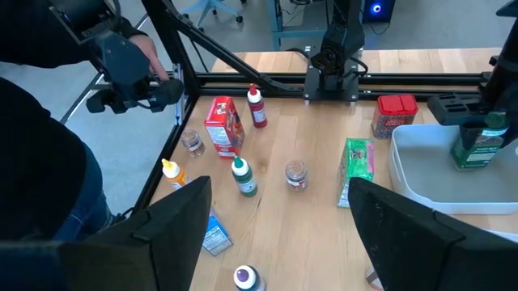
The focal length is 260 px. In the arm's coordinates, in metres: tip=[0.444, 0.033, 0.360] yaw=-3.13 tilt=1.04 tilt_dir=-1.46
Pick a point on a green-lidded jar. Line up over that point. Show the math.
Green-lidded jar: at (241, 170)
Where the gripper would land: below the image
Gap right in the image ≈ -0.088 m
Gap up in the image ≈ 0.192 m
Image right, in the arm's axes = (cos(yaw), sin(yaw)) = (cos(-3.13), sin(-3.13)) = (-1.000, -0.012)
Image up, in the arm's axes = (-sin(yaw), cos(yaw)) = (0.012, -1.000)
Move = gap right × image right + gap up × image up = -0.088 × (-1.000, -0.012) + 0.192 × (0.012, -1.000) = (0.090, -0.191) m
Goal = tip + move = (0.444, 0.033) + (0.090, -0.191) = (0.534, -0.158) m
Distance to move = √(0.090² + (-0.191)²) = 0.211 m
Lined up to begin with (within 0.02 m)? 0.211 ≥ 0.02, so no
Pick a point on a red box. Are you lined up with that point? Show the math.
Red box: at (223, 125)
Where the gripper would land: below the image
Gap right in the image ≈ -0.119 m
Gap up in the image ≈ 0.277 m
Image right, in the arm's axes = (cos(yaw), sin(yaw)) = (cos(-3.13), sin(-3.13)) = (-1.000, -0.012)
Image up, in the arm's axes = (-sin(yaw), cos(yaw)) = (0.012, -1.000)
Move = gap right × image right + gap up × image up = -0.119 × (-1.000, -0.012) + 0.277 × (0.012, -1.000) = (0.122, -0.276) m
Goal = tip + move = (0.444, 0.033) + (0.122, -0.276) = (0.566, -0.243) m
Distance to move = √(0.122² + (-0.276)²) = 0.302 m
Lined up (within 0.02 m)? 0.302 ≥ 0.02, so no
